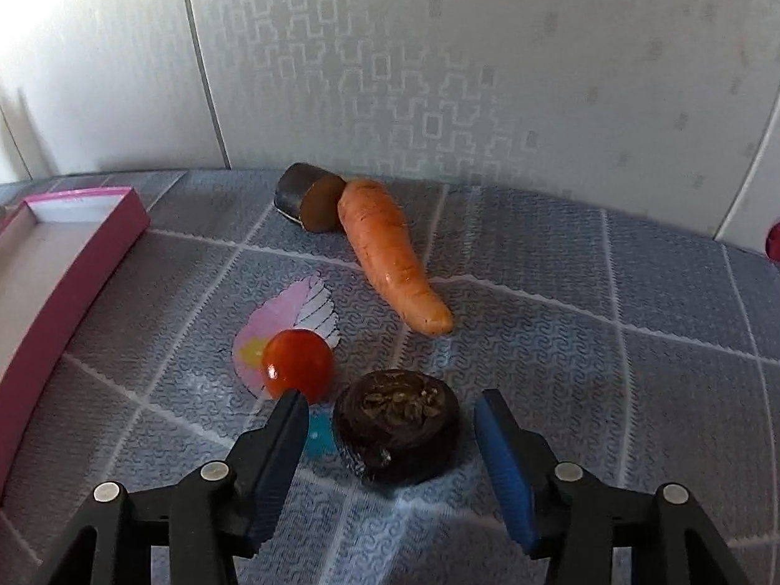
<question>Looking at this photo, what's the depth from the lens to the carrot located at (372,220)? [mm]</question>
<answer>178 millimetres.</answer>
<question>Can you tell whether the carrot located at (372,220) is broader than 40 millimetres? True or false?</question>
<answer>False.</answer>
